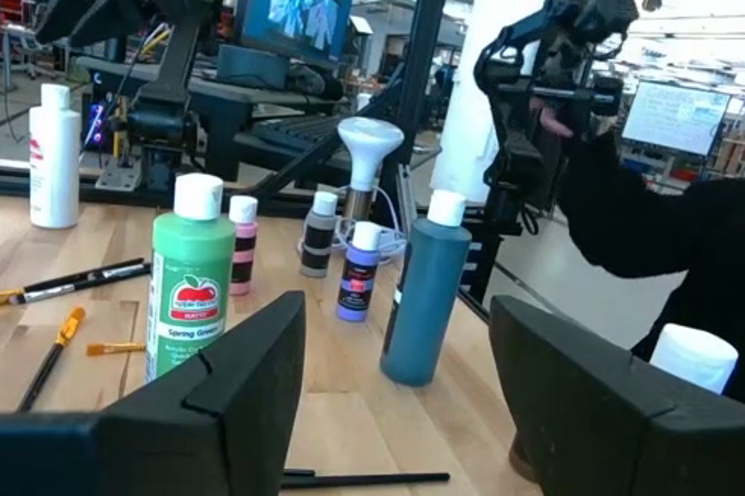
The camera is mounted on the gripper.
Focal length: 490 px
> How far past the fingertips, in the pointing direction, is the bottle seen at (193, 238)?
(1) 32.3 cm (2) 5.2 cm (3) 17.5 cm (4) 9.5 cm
3
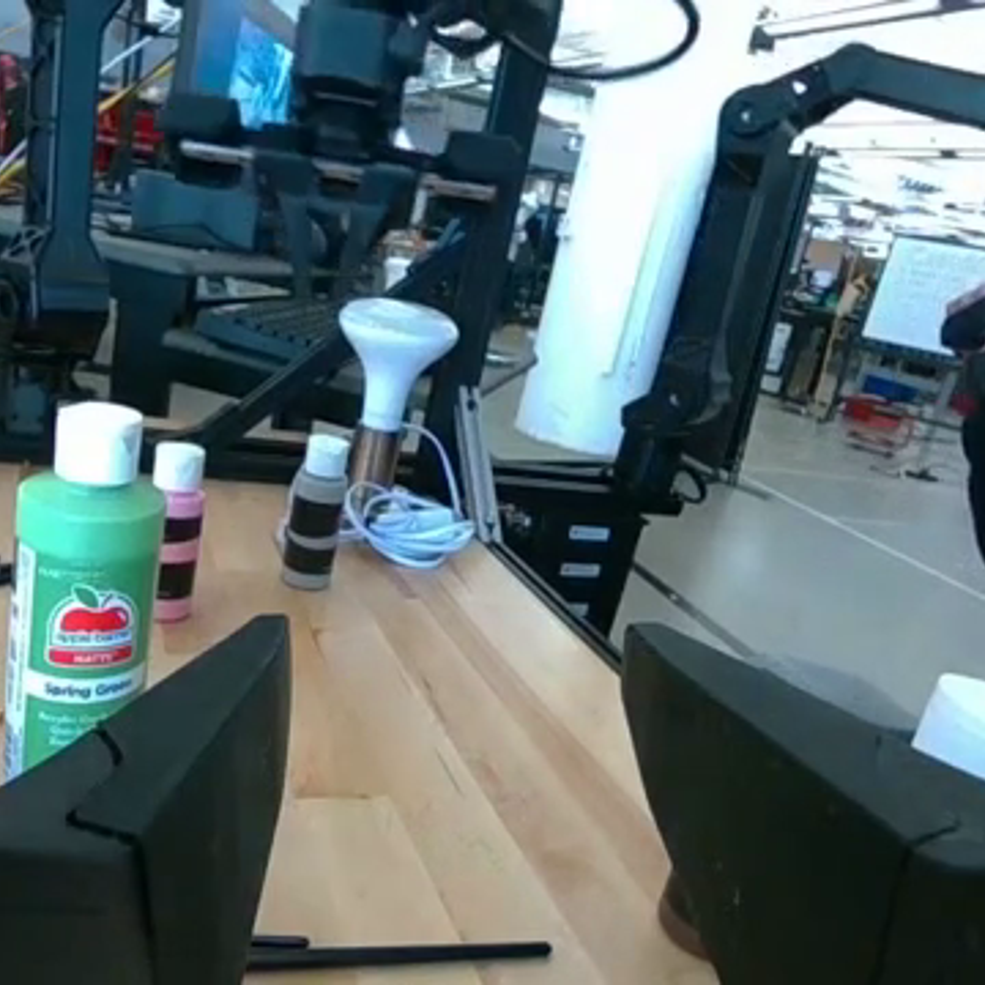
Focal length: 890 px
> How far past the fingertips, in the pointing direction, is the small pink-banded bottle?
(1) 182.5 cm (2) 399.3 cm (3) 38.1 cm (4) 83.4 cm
3
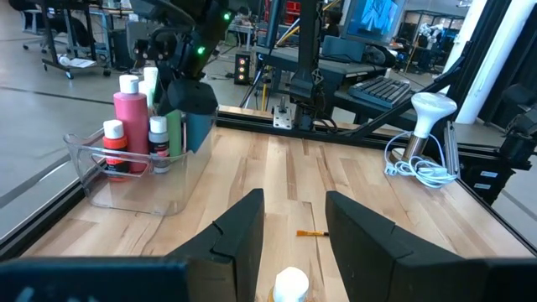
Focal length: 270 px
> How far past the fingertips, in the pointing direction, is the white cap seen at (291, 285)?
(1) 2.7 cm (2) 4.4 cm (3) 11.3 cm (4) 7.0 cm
4
